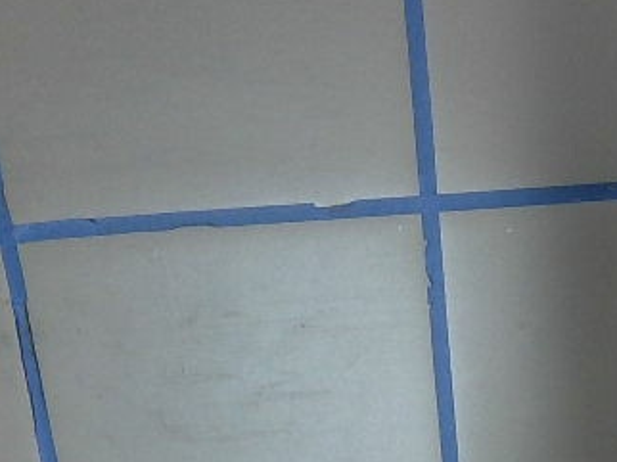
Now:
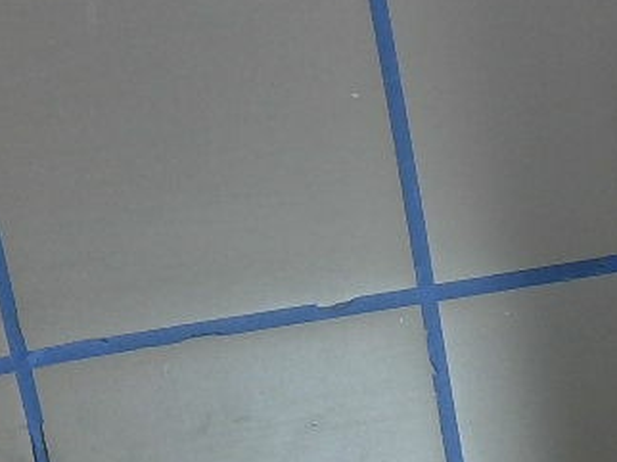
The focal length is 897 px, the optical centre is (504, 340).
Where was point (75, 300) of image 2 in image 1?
[64, 176]
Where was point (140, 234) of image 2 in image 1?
[134, 113]
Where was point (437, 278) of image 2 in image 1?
[441, 189]
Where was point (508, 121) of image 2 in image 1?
[529, 29]
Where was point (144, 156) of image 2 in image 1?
[142, 29]
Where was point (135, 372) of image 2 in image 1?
[123, 256]
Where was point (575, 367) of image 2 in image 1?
[573, 292]
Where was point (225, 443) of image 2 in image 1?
[212, 336]
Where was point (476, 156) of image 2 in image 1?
[492, 63]
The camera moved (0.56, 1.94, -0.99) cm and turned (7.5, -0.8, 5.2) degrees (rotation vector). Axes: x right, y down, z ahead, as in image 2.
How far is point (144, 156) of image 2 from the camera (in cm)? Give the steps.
Same point in image 1: (142, 29)
Lens distortion: small
Without the rotation = (142, 29) rotated by (-7.5, 0.8, -5.2) degrees = (148, 188)
Disparity in y = 188 - 156 = 32 px
Pixels from centre = 188 - 340 = -152 px
Depth = (focal length * move down - pixels from centre * move ahead) / disparity = (897 * 1.94 - (-152) * (-0.99)) / 32 = (1740.18 - 150.48) / 32 = 1589.7 / 32 = 49.7 cm
